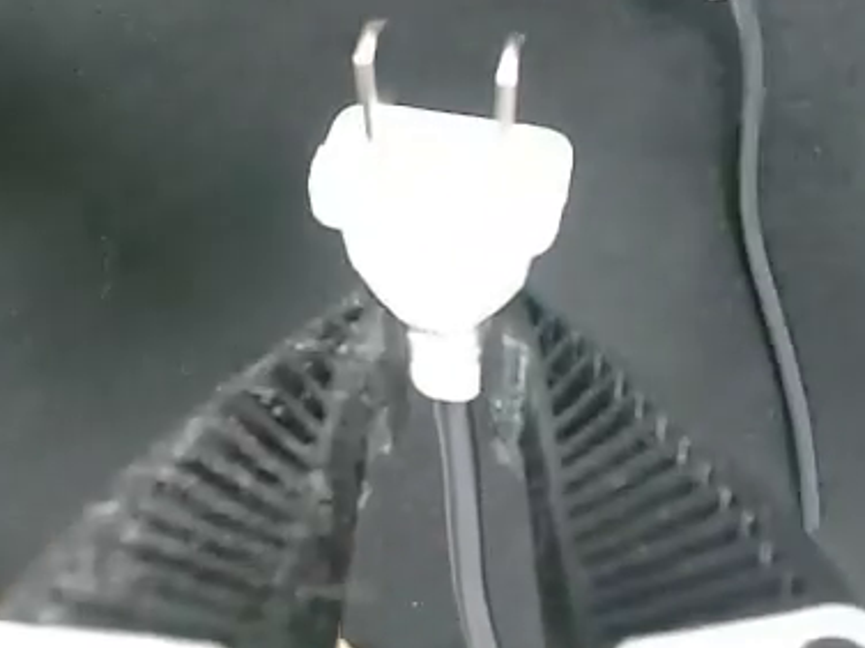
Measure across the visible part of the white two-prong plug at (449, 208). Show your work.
True size ≈ 2.8 cm
Endpoints: (317, 158), (549, 246)
Size in the image = √((549 - 317)² + (246 - 158)²) = 248 px
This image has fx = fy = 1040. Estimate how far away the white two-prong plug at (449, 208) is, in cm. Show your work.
Depth = focal length · true size / size in the image = 1040 · 2.8 / 248 = 11.7 cm
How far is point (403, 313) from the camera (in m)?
0.119
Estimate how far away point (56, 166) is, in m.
0.224
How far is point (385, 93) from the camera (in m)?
0.224
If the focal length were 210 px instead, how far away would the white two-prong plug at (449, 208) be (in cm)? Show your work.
Depth = focal length · true size / size in the image = 210 · 2.8 / 248 = 2.4 cm
